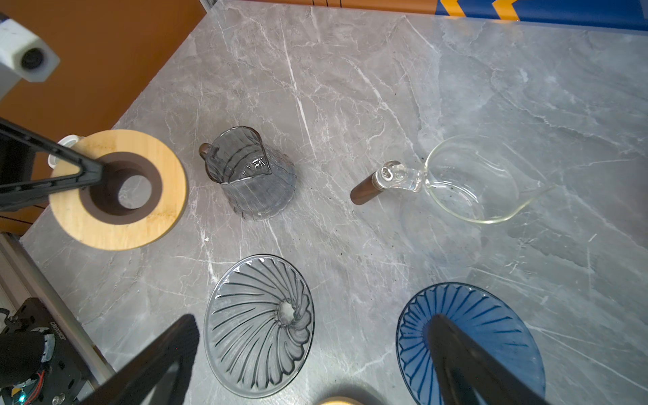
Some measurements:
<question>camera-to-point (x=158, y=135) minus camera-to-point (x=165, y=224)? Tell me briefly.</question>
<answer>The gap is 26.7 cm.</answer>
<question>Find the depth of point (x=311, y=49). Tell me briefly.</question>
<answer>The depth is 45.6 cm.</answer>
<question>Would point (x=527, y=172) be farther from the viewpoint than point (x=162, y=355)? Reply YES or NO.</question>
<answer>YES</answer>
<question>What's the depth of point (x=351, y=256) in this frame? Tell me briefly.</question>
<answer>That's 29.1 cm.</answer>
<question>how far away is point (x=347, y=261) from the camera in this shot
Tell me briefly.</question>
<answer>About 29.0 cm.</answer>
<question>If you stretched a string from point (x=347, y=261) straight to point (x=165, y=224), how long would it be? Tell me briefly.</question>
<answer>The distance is about 20.1 cm.</answer>
